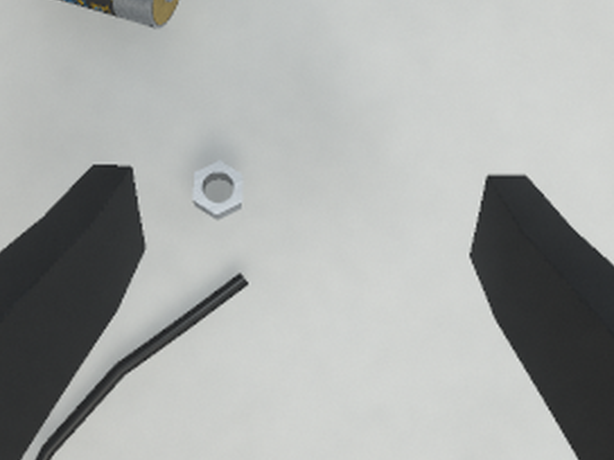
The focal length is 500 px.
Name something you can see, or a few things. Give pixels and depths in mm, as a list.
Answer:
- nut [211,177]: 165 mm

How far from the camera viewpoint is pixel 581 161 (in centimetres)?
19.2

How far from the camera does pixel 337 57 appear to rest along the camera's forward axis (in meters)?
0.186

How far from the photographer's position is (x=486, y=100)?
7.55 inches

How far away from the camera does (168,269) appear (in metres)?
0.162

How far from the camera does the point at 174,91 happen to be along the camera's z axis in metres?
0.175

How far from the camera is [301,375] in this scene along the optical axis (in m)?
0.161

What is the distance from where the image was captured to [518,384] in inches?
6.67
